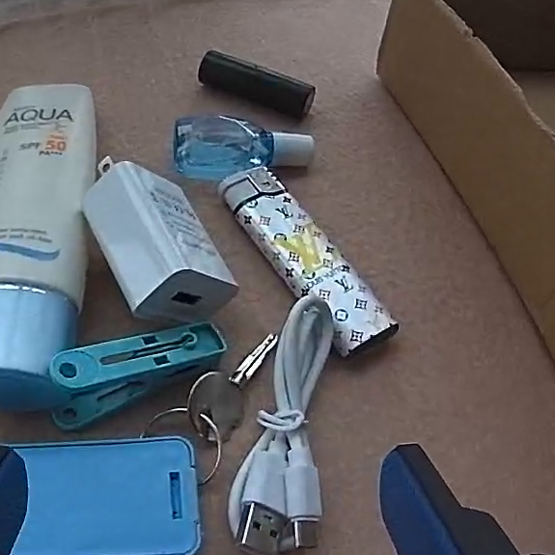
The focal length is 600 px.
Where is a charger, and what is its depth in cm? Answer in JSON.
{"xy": [156, 251], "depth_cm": 16.6}
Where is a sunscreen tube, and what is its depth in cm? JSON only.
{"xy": [24, 225], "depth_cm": 17.7}
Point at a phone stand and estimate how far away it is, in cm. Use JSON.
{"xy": [101, 502], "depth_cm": 15.5}
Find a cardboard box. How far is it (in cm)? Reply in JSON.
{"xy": [487, 157], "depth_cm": 19.6}
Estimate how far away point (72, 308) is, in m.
0.17
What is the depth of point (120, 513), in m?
0.15
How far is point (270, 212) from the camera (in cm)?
20.5
